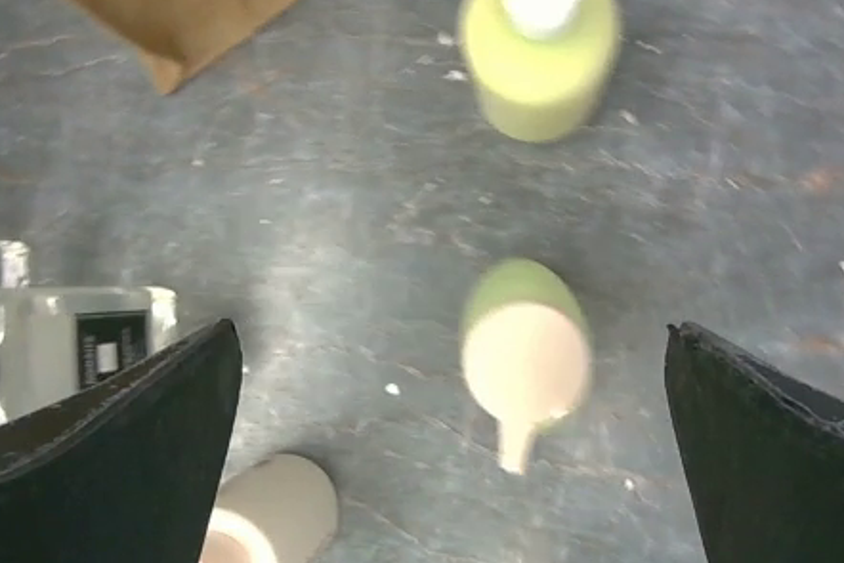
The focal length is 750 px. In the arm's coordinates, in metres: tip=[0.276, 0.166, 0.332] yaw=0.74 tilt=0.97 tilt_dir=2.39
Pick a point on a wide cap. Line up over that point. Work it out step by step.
Wide cap: pixel (524, 348)
Going straight down, the gripper lands at: (488, 335)
Offset right in the picture: about 0.013 m
Offset up in the picture: about -0.005 m
Picture right, in the arm's axes = (cos(yaw), sin(yaw)) = (cos(0.74), sin(0.74)) = (0.738, 0.674)
Picture up, in the arm's axes = (-sin(yaw), cos(yaw)) = (-0.674, 0.738)
Move = offset right * picture right + offset up * picture up = 0.013 * (0.738, 0.674) + (-0.005) * (-0.674, 0.738) = (0.013, 0.005) m
Goal = tip + move = (0.276, 0.166) + (0.013, 0.005) = (0.289, 0.171) m
Length of the move = sqrt(0.013^2 + 0.005^2) = 0.014 m
Already lined up (within 0.02 m)? 0.014 < 0.02, so yes
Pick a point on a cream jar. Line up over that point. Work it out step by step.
Cream jar: pixel (251, 548)
Going straight down, the gripper lands at: (488, 335)
Offset right in the picture: about -0.116 m
Offset up in the picture: about -0.103 m
Picture right, in the arm's axes = (cos(yaw), sin(yaw)) = (cos(0.74), sin(0.74)) = (0.738, 0.674)
Picture up, in the arm's axes = (-sin(yaw), cos(yaw)) = (-0.674, 0.738)
Move = offset right * picture right + offset up * picture up = -0.116 * (0.738, 0.674) + (-0.103) * (-0.674, 0.738) = (-0.016, -0.154) m
Goal = tip + move = (0.276, 0.166) + (-0.016, -0.154) = (0.260, 0.012) m
Length of the move = sqrt((-0.016)^2 + (-0.154)^2) = 0.155 m
Already lined up (within 0.02 m)? 0.155 >= 0.02, so no
